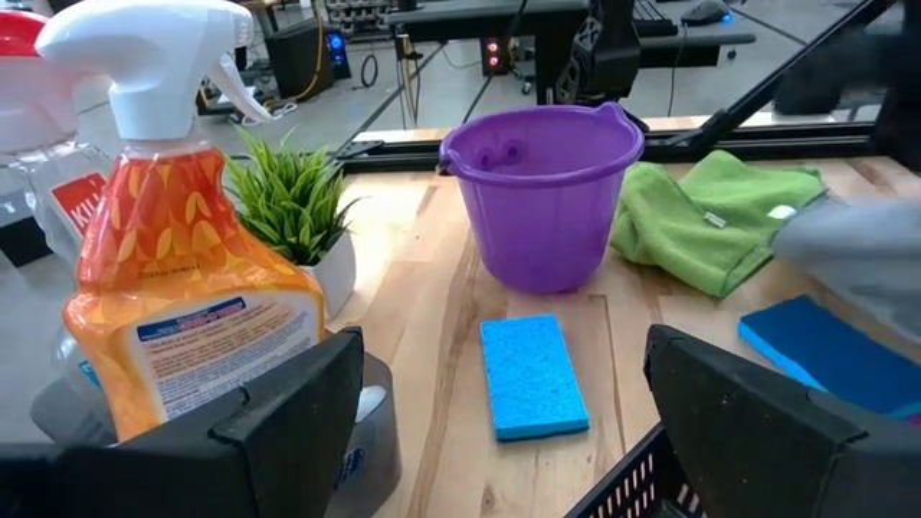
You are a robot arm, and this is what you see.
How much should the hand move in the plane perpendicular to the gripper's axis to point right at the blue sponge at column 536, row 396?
Right 3.8 centimetres / down 13.8 centimetres

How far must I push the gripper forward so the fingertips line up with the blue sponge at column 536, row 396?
17.1 centimetres

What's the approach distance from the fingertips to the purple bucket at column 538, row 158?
38.2 centimetres

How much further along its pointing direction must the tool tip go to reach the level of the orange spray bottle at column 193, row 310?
9.3 centimetres

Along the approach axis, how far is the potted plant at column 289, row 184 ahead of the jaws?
27.3 centimetres

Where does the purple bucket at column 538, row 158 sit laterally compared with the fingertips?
Right 6.3 centimetres

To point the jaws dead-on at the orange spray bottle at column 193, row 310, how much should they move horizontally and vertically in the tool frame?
Left 13.3 centimetres / down 3.6 centimetres

